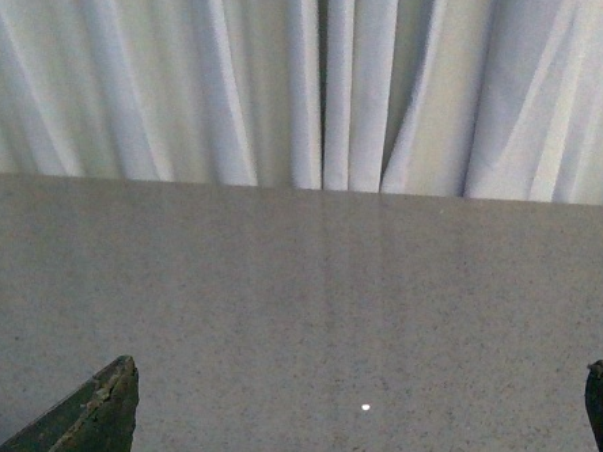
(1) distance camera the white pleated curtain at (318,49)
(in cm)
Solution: 61.2 centimeters from the camera.
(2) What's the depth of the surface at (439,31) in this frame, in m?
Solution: 0.554 meters, roughly.
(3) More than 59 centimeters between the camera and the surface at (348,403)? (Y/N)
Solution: N.
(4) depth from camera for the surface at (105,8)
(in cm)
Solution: It's 63.6 centimeters away.
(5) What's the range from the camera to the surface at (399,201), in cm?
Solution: That's 65.7 centimeters.
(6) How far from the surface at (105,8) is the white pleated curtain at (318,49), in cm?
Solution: I'd say 25.1 centimeters.
